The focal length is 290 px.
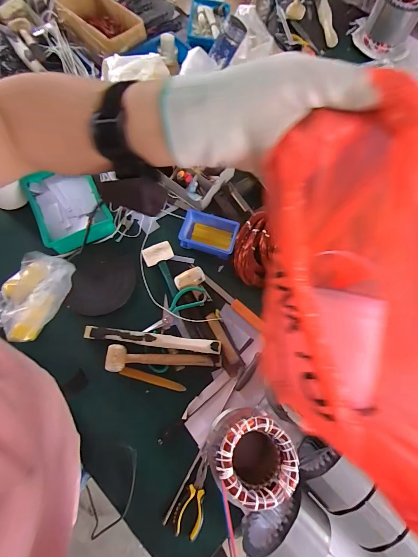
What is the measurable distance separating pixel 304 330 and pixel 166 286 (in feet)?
1.74

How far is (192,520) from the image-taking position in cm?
58.4

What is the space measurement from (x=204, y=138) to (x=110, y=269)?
62.1 centimetres

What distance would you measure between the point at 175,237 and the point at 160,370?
35.1cm

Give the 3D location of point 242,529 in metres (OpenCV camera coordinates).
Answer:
(0.067, 0.502, 0.580)

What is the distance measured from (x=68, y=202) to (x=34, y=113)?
22.09 inches

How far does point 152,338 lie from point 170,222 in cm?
33.9

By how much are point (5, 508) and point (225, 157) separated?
1.030 feet

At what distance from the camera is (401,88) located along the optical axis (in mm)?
178

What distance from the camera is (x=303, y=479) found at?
554 mm

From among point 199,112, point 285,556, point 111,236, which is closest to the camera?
point 199,112

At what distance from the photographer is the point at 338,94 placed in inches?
7.36

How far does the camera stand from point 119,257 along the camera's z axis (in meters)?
0.79

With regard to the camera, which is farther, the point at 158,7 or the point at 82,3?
the point at 158,7

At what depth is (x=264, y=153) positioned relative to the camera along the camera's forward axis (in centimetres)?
22.1

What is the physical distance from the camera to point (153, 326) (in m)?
0.71

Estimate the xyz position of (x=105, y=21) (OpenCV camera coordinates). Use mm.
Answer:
(-330, -821, 928)

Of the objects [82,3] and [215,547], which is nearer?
[215,547]

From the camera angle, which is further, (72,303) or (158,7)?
(158,7)

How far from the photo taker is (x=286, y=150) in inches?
8.43

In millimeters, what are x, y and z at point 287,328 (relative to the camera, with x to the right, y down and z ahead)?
(71, 45, 263)

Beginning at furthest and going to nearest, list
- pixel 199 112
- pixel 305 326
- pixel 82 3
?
pixel 82 3
pixel 305 326
pixel 199 112

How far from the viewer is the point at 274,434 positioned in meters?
0.51
